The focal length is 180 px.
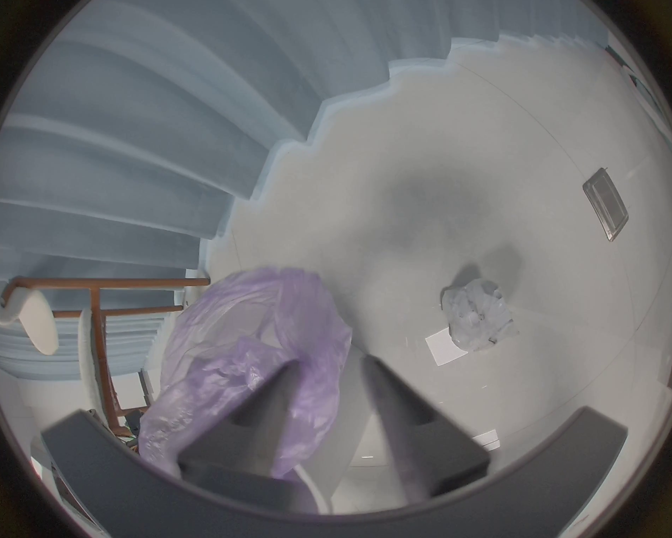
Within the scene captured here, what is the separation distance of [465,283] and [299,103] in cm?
48.0

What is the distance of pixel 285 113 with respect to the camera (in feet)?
0.977

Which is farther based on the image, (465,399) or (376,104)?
(376,104)

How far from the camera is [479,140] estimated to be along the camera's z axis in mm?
235

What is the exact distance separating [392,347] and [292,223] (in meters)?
0.336

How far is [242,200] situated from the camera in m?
0.521

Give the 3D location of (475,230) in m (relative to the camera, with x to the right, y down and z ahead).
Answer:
(0.221, -0.061, 0.244)

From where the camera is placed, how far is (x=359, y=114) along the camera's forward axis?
34.9 centimetres

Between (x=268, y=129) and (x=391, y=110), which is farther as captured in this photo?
(x=268, y=129)

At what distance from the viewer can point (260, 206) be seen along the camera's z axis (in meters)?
0.473

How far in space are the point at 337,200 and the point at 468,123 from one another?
1.013ft

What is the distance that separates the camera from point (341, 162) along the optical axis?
363 mm

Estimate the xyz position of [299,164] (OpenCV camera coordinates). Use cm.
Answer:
(-9.2, -26.4, 41.9)

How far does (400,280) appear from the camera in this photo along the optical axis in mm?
297

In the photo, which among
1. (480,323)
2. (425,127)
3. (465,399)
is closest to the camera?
(480,323)

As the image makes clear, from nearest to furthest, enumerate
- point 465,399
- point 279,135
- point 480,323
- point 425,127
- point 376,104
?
point 480,323
point 465,399
point 425,127
point 376,104
point 279,135

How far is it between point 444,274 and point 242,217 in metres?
0.546

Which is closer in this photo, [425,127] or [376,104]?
[425,127]

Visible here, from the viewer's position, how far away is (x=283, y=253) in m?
0.420

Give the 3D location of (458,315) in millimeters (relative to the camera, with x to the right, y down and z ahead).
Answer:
(168, 64, 217)

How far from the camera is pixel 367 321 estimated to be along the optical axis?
1.044 feet

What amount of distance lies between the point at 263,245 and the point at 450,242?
1.377ft

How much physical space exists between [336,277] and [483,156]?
1.168 feet
